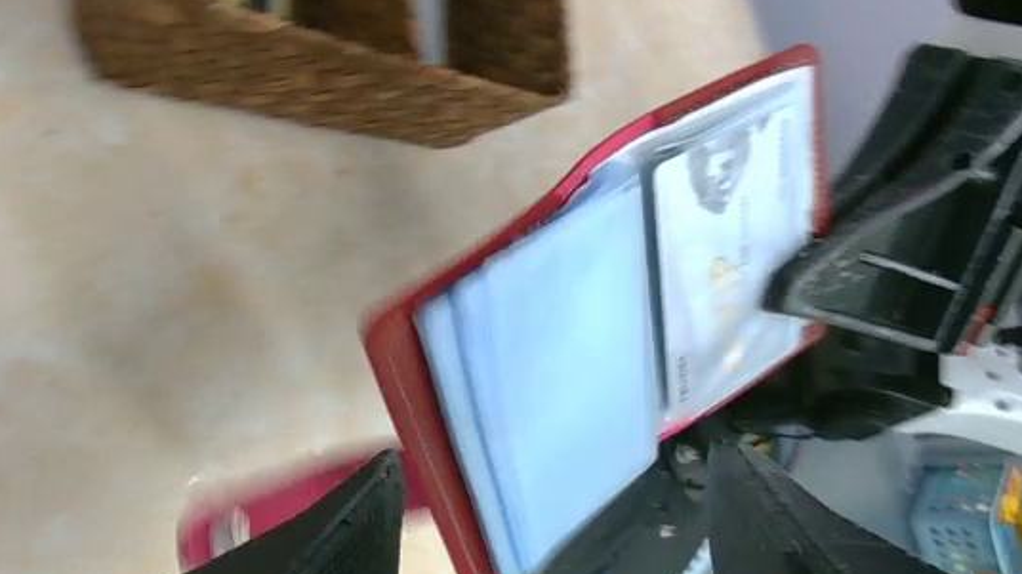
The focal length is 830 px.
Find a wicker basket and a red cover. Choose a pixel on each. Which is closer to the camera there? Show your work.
Wicker basket: pixel (327, 71), depth ≈ 30.7 cm
Red cover: pixel (395, 351), depth ≈ 17.7 cm
Comparison: 17.7 < 30.7
Closer to the camera: red cover
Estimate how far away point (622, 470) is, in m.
0.243
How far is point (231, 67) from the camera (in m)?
0.296
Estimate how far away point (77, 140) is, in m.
0.295
